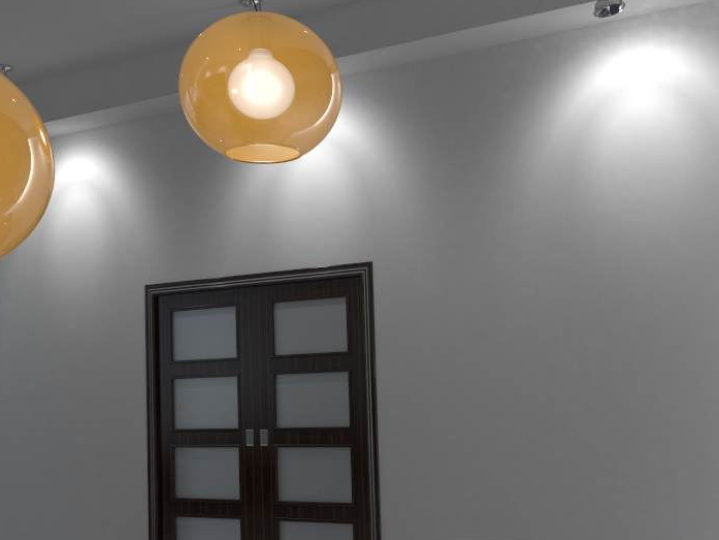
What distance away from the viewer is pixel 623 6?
4.23 m

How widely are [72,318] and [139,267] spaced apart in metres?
0.70

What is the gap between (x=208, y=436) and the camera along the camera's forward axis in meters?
5.94

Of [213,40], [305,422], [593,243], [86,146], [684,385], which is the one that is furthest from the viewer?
[86,146]

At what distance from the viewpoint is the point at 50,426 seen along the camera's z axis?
21.8 ft

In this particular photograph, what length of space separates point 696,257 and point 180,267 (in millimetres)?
3325

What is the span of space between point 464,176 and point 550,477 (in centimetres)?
173

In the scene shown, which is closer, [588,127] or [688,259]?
[688,259]

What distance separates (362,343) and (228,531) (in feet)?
5.06

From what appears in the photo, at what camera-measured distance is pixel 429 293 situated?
205 inches

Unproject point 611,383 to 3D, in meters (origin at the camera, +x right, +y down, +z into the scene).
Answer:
(1.30, 0.59, 4.63)

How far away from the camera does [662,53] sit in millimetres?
4666

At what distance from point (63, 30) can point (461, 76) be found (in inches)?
94.3

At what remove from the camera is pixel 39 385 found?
6.72 metres

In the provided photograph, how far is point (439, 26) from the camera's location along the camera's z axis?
5.00 meters

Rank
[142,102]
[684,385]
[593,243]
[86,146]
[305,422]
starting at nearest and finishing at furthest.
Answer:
[684,385]
[593,243]
[305,422]
[142,102]
[86,146]

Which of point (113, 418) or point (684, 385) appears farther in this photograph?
point (113, 418)

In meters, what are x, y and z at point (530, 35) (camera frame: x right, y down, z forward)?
(0.94, -1.28, 5.01)

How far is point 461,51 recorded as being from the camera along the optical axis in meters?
5.23

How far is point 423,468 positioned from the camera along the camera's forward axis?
5.13 meters

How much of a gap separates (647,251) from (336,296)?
74.0 inches

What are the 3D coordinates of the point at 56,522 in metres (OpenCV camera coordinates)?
(-2.13, 1.78, 6.53)

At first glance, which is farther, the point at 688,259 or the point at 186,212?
the point at 186,212
